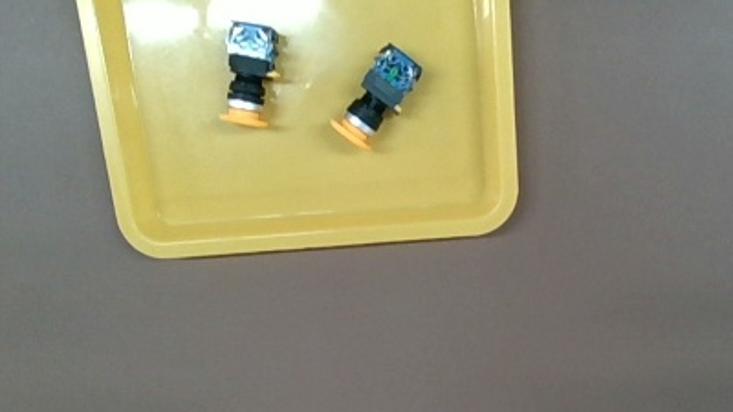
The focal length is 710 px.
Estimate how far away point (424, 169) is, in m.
0.602
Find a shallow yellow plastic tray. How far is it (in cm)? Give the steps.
Pixel: (479, 65)
Opposite edges: (95, 89), (511, 55)
Size in pixels = sqrt((511 - 95)**2 + (89 - 55)**2) = 417 px
Real size ~ 33.2 cm
Distance = focal length * real size / size in pixels = 710 * 33.2 / 417 = 56.5 cm
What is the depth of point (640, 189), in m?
0.601
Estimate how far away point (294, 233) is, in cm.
59.2
